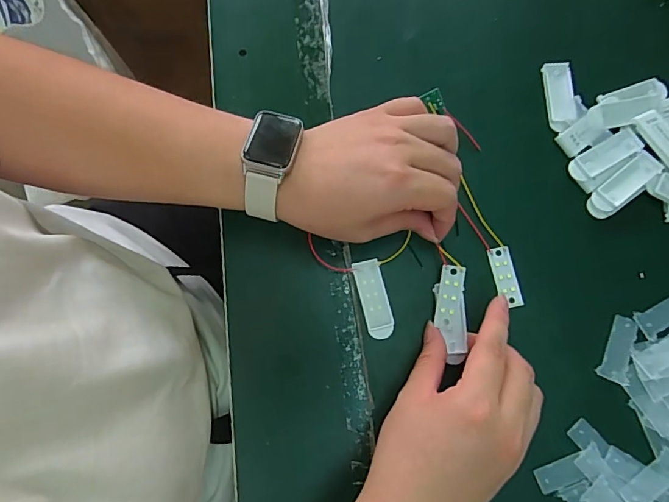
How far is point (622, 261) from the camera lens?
0.342 metres

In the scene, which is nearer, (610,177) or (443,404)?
(443,404)

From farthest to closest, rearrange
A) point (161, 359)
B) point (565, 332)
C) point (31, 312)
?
point (565, 332) → point (161, 359) → point (31, 312)

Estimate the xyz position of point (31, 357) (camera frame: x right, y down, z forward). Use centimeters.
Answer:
(-13.6, 4.8, 20.2)

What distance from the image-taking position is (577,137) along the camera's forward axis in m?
0.353

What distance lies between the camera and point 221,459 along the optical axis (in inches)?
14.39

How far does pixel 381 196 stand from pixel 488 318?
0.107 meters

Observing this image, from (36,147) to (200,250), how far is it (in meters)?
0.204

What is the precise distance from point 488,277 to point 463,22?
220 millimetres

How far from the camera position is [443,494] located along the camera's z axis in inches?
9.73

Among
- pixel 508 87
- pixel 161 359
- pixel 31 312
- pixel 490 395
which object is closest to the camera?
pixel 31 312

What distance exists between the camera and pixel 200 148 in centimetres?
28.1

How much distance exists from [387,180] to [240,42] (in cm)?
21.0

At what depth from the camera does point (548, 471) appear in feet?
1.022

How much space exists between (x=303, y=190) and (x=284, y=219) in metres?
0.027

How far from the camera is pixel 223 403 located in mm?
368

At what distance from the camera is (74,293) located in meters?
0.263

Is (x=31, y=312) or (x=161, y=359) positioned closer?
(x=31, y=312)

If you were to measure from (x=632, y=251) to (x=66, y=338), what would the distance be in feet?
1.263

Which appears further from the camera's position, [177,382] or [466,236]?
[466,236]

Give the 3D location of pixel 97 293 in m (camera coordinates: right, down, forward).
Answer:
(-0.149, 0.027, 0.281)

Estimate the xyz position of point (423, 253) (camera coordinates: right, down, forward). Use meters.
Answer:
(0.068, 0.002, 0.344)

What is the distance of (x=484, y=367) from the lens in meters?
0.263
